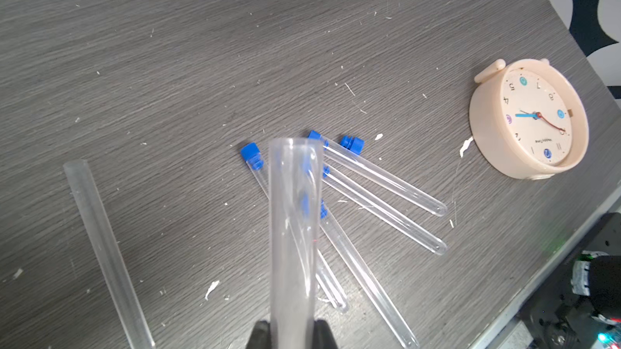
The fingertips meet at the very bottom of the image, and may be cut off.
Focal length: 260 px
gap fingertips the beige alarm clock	14.0 in
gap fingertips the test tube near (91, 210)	7.3 in
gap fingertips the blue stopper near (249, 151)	6.1 in
